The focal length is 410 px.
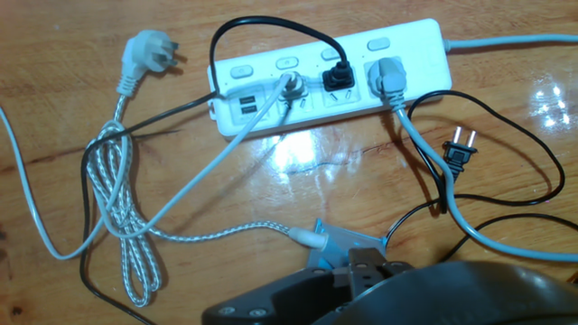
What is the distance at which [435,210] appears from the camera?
1.270ft

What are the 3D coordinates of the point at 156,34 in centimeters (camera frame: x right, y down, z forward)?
(-12.8, -12.0, 37.9)

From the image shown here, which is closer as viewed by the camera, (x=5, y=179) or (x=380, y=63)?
(x=380, y=63)

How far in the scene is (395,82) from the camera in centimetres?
33.9

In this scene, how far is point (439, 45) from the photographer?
1.216 feet

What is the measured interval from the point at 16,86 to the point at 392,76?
0.361m

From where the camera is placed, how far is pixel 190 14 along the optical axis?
1.337ft

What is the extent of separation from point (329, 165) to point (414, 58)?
0.124 meters

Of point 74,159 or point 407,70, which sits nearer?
point 407,70

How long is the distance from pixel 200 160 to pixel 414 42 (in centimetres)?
22.8

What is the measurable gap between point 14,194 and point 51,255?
0.228 feet

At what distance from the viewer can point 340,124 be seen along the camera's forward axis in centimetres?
39.5

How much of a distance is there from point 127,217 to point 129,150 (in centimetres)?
6.2

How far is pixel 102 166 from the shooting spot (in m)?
0.379

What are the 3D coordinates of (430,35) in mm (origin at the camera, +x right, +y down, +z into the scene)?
(122, -116, 370)

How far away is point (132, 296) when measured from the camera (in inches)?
15.05

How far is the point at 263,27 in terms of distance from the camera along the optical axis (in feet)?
1.327

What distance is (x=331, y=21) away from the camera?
0.404 m

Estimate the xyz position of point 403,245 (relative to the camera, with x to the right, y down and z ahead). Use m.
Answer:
(0.102, 0.076, 0.385)

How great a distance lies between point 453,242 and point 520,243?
0.203ft

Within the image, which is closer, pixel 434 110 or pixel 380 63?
pixel 380 63
